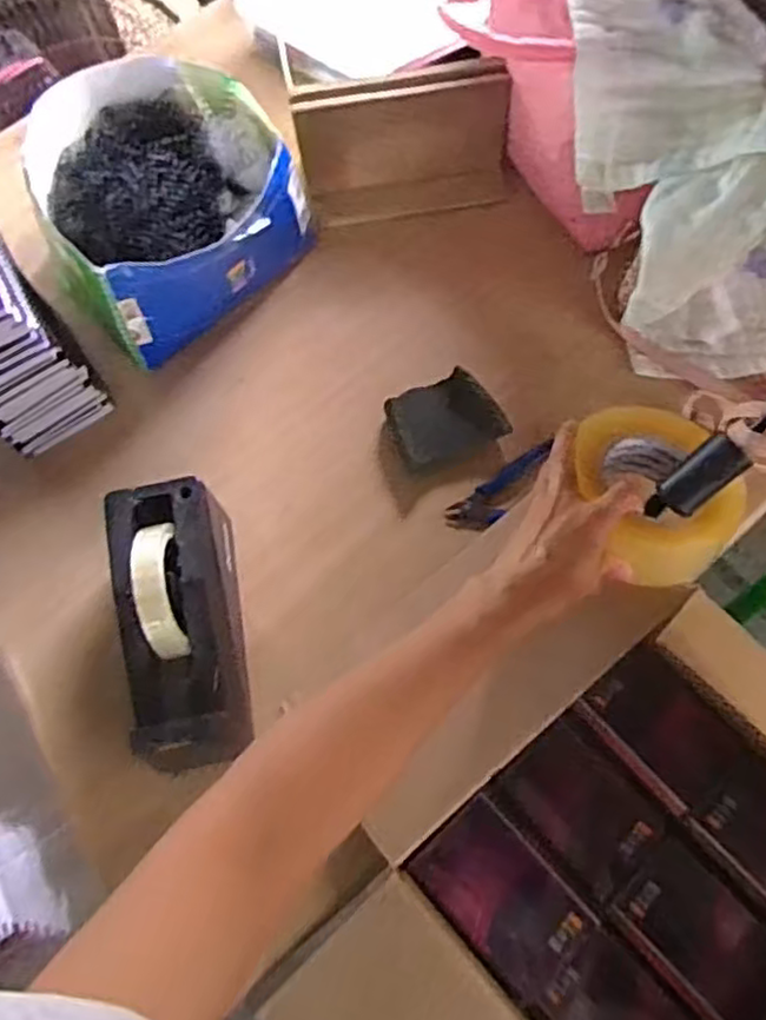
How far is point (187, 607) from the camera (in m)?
0.53
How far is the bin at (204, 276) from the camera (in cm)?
74.0
